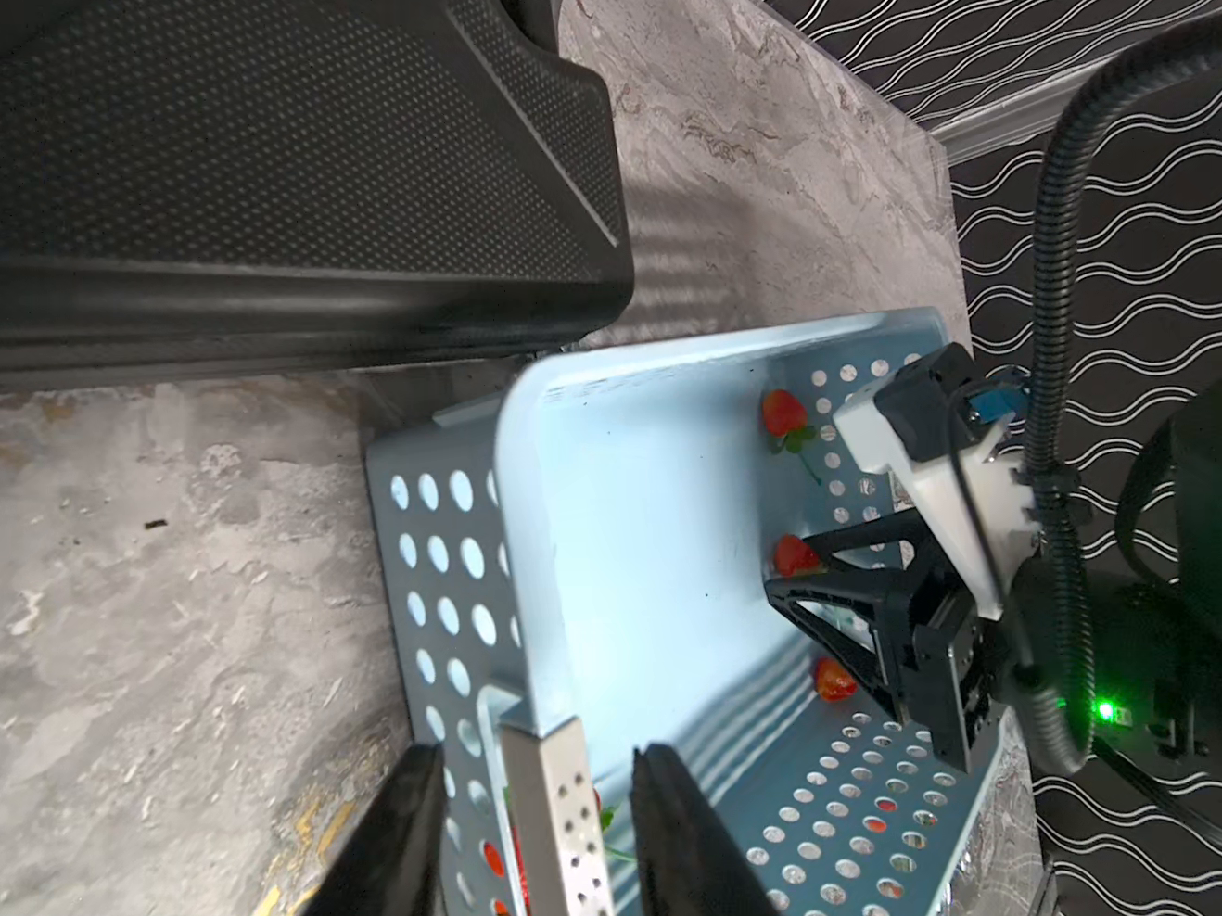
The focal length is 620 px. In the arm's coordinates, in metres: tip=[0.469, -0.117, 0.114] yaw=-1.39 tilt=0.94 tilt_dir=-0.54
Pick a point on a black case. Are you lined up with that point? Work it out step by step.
Black case: at (54, 146)
Spot straight below the gripper: (300, 695)
Gap right in the picture: about -0.067 m
Gap up in the picture: about 0.089 m
Picture right, in the arm's axes = (cos(yaw), sin(yaw)) = (cos(-1.39), sin(-1.39)) = (0.180, -0.984)
Picture up, in the arm's axes = (-sin(yaw), cos(yaw)) = (0.984, 0.180)
Move = gap right * picture right + gap up * picture up = -0.067 * (0.180, -0.984) + 0.089 * (0.984, 0.180) = (0.076, 0.082) m
Goal = tip + move = (0.469, -0.117) + (0.076, 0.082) = (0.545, -0.035) m
Distance to move = sqrt(0.076^2 + 0.082^2) = 0.112 m
Lined up (within 0.02 m)? 0.112 >= 0.02, so no
